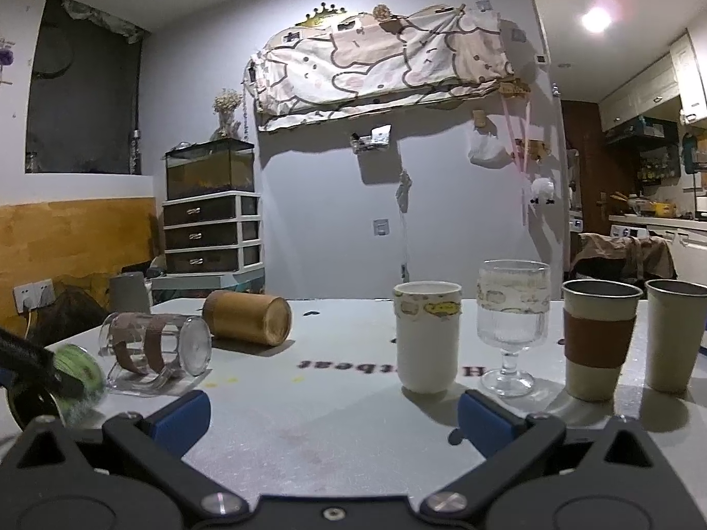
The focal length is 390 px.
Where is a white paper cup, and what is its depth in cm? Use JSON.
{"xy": [427, 309], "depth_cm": 32.9}
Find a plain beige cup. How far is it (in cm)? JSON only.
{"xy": [665, 313], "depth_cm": 26.4}
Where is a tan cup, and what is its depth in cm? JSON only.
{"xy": [599, 309], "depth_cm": 27.0}
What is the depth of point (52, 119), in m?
1.043
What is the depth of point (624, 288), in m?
0.299
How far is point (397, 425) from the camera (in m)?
0.307
